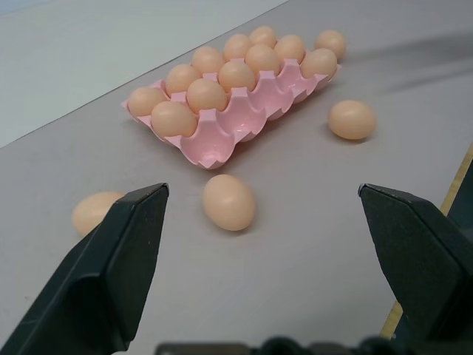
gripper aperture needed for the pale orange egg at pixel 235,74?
Approximately 3.9 centimeters
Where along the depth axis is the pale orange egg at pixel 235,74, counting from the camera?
Approximately 30.3 centimeters
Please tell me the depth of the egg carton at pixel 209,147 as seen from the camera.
Approximately 27.4 centimeters
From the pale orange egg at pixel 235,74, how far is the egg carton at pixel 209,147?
Approximately 8.8 centimeters
